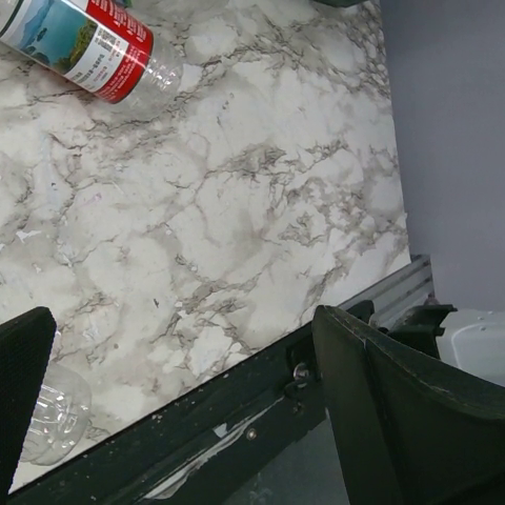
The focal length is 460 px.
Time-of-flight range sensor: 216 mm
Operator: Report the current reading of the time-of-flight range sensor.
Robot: 216 mm
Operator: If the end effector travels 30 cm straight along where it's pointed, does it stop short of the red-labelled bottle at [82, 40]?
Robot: no
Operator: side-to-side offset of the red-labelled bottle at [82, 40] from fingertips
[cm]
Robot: 7.1 cm to the left
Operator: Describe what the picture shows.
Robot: Two dark gripper fingers reach over a white and grey marble-patterned surface with a labelled plastic bottle at the top left, another clear plastic item at the lower left and a dark metal rail along the edge.
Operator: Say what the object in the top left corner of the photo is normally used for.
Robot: Holding a drink
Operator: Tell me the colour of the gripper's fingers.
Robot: The gripper's fingers are black.
